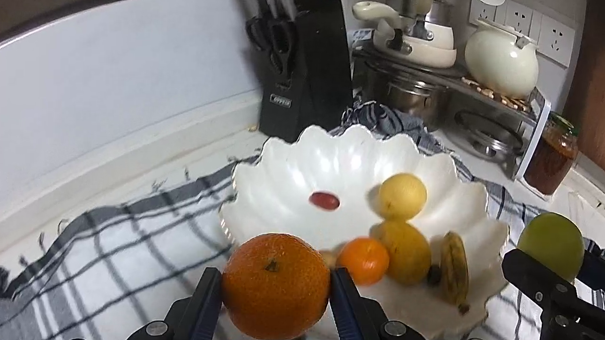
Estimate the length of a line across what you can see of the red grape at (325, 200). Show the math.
True size ≈ 3.5 cm
Edge pixels: (311, 195), (339, 206)
Size in pixels = √((339 - 311)² + (206 - 195)²) = 30 px
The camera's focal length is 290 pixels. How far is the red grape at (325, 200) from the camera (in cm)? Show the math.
Distance from the camera = focal length × true size / size in pixels = 290 × 3.5 / 30 = 33.8 cm
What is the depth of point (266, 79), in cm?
43.4
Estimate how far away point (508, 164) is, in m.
0.451
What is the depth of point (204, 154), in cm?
43.7
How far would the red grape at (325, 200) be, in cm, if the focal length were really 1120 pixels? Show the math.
Distance from the camera = focal length × true size / size in pixels = 1120 × 3.5 / 30 = 130.7 cm
